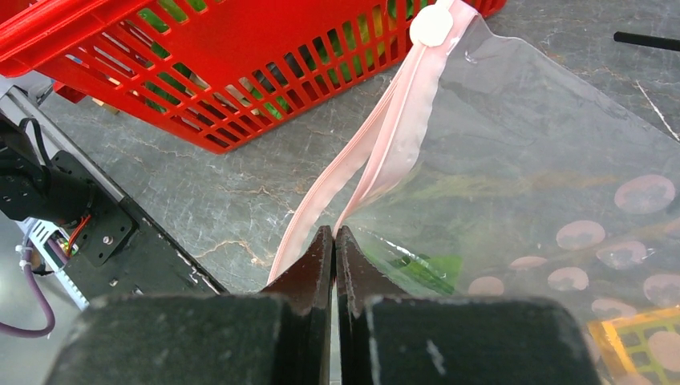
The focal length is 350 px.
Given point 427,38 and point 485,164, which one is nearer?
point 427,38

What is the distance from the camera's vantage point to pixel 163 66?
0.267 meters

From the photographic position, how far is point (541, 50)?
1.211ft

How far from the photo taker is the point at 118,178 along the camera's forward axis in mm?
463

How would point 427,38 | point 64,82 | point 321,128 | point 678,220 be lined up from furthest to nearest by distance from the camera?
1. point 321,128
2. point 678,220
3. point 64,82
4. point 427,38

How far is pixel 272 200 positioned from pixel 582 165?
1.039 feet

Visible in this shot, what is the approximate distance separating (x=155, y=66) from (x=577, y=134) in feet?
1.264

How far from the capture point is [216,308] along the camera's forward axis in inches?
1.32

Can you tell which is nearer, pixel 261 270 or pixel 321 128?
pixel 261 270

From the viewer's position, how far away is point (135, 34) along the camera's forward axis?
0.808ft

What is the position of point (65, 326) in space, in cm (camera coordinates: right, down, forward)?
(-32.5, 15.7, 40.8)

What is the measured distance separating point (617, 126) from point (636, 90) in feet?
0.134

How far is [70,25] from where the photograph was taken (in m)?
0.203

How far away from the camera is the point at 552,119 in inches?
13.85

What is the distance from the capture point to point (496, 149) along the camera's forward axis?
0.361 meters

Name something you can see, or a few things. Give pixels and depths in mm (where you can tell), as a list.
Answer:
- narrow pale pink zipper strip [393,136]: 141 mm
- clear crinkly zip-top bag [546,120]

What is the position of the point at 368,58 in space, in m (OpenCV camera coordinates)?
(0.032, -0.146, 0.371)

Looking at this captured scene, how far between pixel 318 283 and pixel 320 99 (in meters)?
0.341
